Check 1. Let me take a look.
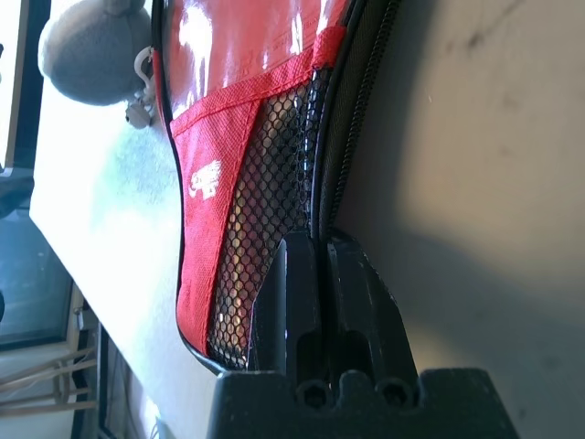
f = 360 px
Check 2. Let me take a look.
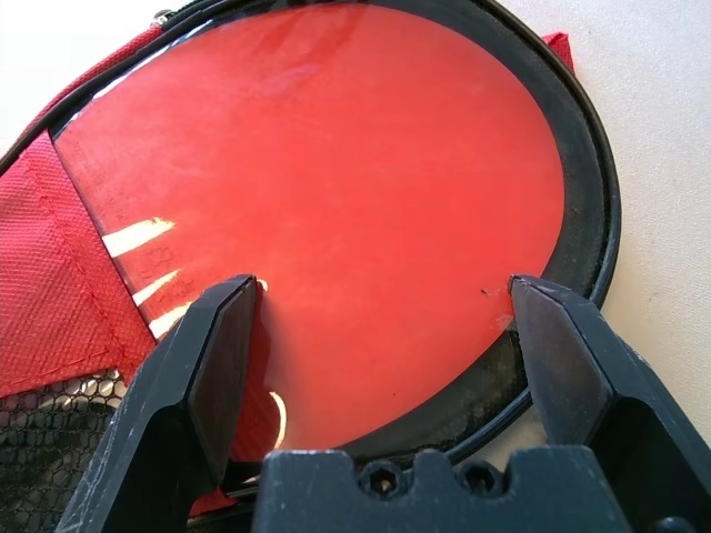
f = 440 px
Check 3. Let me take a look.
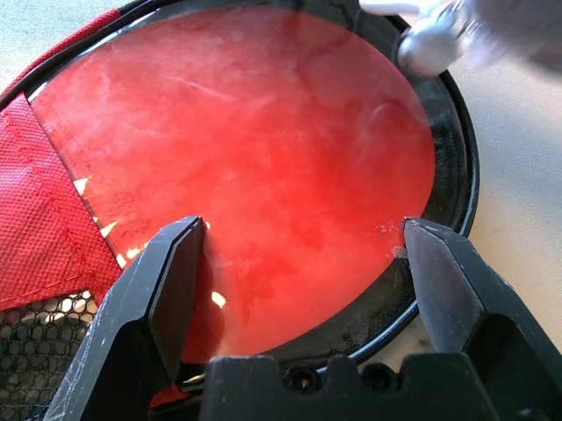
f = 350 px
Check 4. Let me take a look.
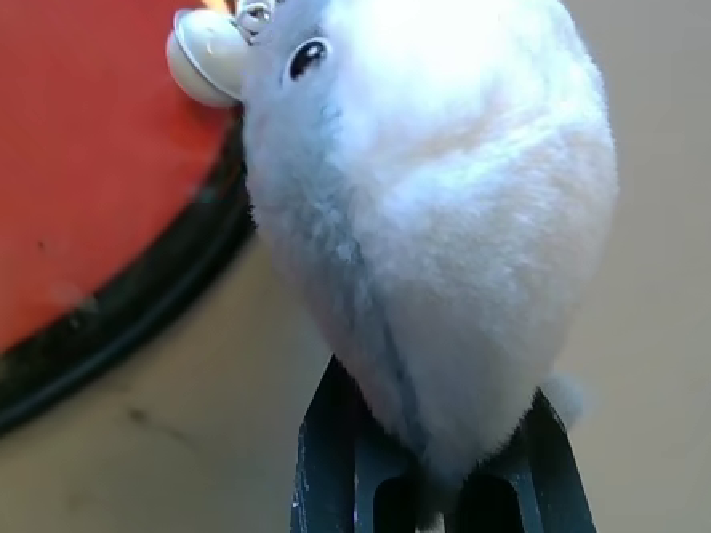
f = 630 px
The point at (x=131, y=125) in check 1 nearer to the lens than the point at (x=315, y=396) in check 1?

no

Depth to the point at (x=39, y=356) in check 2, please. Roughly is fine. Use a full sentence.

As far as I can tell, the point at (x=39, y=356) in check 2 is 11 centimeters from the camera.

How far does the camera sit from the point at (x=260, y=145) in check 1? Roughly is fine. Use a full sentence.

The point at (x=260, y=145) in check 1 lies at roughly 15 centimeters from the camera.

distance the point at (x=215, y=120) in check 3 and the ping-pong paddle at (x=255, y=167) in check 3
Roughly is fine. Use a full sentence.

The 3D distance between the point at (x=215, y=120) in check 3 and the ping-pong paddle at (x=255, y=167) in check 3 comes to 3 centimeters.

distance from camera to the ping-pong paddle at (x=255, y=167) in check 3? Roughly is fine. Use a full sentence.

The estimated depth of the ping-pong paddle at (x=255, y=167) in check 3 from the camera is 14 centimeters.

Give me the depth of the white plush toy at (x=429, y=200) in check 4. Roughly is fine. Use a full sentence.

The photo places the white plush toy at (x=429, y=200) in check 4 at a depth of 8 centimeters.

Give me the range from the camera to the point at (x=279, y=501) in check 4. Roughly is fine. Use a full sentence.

The camera is separated from the point at (x=279, y=501) in check 4 by 15 centimeters.

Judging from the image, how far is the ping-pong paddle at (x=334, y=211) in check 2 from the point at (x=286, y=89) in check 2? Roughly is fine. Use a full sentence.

The 3D distance between the ping-pong paddle at (x=334, y=211) in check 2 and the point at (x=286, y=89) in check 2 comes to 5 centimeters.

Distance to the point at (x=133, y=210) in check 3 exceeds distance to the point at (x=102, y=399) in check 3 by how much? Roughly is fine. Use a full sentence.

The point at (x=133, y=210) in check 3 is farther from the camera than the point at (x=102, y=399) in check 3 by 6 centimeters.

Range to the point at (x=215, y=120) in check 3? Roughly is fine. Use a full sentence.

From the lens, the point at (x=215, y=120) in check 3 is about 15 centimeters away.

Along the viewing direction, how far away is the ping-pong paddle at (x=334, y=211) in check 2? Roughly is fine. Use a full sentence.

The z-distance from the camera to the ping-pong paddle at (x=334, y=211) in check 2 is 14 centimeters.

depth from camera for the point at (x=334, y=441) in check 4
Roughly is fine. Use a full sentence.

Looking through the camera, the point at (x=334, y=441) in check 4 is about 9 centimeters away.

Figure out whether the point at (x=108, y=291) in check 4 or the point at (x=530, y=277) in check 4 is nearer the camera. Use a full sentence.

Checking the point at (x=530, y=277) in check 4 against the point at (x=108, y=291) in check 4, the one with less depth is the point at (x=530, y=277) in check 4.

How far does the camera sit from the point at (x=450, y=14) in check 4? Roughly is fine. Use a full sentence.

The point at (x=450, y=14) in check 4 has a depth from the camera of 9 centimeters.

